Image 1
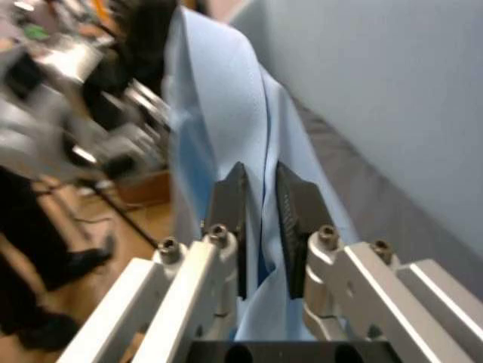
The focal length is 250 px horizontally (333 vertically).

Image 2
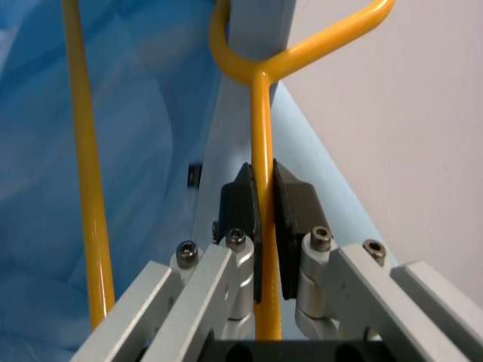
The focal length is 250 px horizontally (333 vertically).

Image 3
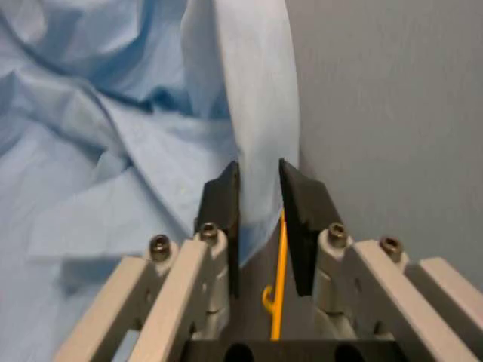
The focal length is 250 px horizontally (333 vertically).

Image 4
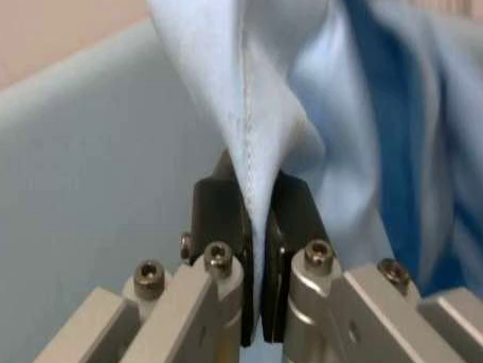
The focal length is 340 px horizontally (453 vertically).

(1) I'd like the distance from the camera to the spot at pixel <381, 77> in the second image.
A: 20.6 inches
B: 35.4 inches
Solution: A
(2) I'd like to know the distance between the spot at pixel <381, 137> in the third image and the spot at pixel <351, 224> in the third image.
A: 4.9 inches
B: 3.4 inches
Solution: A
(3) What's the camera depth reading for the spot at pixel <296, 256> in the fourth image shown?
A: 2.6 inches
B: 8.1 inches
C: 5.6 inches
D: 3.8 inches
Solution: D
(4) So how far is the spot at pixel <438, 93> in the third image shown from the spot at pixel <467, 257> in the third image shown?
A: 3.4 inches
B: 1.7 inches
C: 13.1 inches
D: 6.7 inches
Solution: D
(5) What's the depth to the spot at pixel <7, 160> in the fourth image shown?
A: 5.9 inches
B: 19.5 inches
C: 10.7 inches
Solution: B
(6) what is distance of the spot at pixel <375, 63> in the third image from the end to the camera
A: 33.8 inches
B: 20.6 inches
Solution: B
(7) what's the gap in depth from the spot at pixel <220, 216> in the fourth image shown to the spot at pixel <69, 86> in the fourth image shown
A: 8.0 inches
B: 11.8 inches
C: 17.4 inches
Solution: C
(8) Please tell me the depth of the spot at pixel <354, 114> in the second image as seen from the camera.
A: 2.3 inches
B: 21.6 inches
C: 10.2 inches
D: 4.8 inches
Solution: B
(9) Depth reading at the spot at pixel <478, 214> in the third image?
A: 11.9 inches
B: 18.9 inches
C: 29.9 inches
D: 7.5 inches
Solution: A
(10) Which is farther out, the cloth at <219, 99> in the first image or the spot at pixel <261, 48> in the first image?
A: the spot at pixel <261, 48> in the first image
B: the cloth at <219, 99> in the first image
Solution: A
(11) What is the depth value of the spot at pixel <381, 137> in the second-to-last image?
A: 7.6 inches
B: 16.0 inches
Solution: B
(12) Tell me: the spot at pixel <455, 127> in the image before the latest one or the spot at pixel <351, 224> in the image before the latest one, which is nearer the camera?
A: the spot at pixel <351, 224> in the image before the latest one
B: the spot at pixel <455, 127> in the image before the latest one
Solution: B
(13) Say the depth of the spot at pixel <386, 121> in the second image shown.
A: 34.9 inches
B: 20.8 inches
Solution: B
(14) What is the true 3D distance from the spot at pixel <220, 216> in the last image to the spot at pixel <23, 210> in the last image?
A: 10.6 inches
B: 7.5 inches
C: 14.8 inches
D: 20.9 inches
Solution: D
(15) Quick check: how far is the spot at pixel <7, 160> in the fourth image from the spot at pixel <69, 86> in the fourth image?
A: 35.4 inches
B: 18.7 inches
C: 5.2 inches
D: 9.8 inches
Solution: C
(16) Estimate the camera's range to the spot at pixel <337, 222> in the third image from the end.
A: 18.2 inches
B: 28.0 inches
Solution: A
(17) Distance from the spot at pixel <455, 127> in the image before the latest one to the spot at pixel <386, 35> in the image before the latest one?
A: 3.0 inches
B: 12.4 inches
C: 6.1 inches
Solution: C
